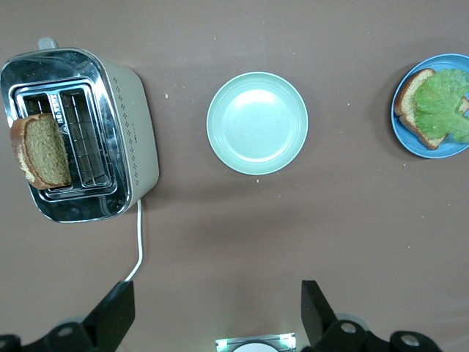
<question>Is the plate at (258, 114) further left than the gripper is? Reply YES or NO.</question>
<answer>NO</answer>
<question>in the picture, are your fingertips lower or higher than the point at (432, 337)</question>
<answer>The fingertips are higher in the picture.</answer>
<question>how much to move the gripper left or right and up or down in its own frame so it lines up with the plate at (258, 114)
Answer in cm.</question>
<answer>Move the gripper 5.2cm to the right and 15.6cm up.</answer>
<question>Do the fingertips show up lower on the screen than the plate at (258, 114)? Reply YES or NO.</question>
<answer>YES.</answer>
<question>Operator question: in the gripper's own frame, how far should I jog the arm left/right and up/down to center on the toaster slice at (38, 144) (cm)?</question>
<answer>Go 26.1cm to the left and 8.9cm up.</answer>
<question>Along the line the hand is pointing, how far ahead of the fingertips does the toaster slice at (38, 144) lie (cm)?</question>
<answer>It's 22.7cm.</answer>
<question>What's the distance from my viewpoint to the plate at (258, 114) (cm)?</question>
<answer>The camera is 56.8cm from the plate at (258, 114).</answer>
